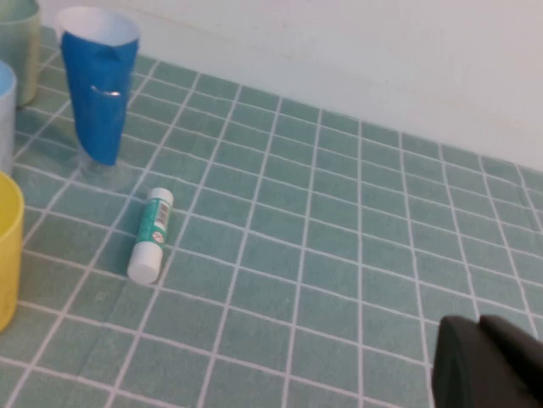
Turned upside down by a half turn, would the image show the dark blue cone cup at x=98, y=38 in its left half?
Answer:
No.
Suppose a fan blew on the dark blue cone cup at x=98, y=38 from the side that faces away from the centre of the picture. Which way would it get pushed, right or left?
Answer:
Right.
